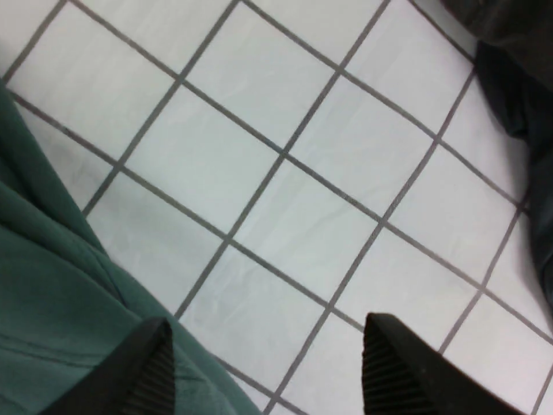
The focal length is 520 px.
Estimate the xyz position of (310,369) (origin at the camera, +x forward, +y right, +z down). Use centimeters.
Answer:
(19.9, 1.3, 6.2)

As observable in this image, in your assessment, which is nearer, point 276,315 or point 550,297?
point 276,315

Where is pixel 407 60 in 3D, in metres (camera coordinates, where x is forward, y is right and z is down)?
(0.215, 0.053, -0.059)

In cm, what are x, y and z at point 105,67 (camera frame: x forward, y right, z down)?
(18.7, -6.2, -5.1)

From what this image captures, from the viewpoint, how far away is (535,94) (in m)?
0.217

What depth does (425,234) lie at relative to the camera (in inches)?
8.37

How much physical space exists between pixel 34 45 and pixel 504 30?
0.173 metres

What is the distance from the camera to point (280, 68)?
202 millimetres

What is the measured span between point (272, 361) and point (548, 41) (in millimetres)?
155

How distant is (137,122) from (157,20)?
1.52 inches

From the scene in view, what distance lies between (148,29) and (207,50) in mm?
22

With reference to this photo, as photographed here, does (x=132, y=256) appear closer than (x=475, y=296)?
Yes

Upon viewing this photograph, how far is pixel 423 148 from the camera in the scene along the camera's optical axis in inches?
8.44

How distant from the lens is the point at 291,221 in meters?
0.200

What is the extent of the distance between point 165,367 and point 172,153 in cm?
10.4

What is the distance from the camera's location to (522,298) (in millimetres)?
221

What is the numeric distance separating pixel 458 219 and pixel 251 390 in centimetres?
10.7

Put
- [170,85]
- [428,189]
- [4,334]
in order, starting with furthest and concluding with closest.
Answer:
[428,189] > [170,85] > [4,334]

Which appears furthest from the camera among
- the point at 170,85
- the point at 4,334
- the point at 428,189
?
the point at 428,189

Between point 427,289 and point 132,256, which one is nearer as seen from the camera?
point 132,256

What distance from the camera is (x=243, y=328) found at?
19.4 centimetres

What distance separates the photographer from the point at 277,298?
0.647 feet

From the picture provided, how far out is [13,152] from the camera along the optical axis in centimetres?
17.6
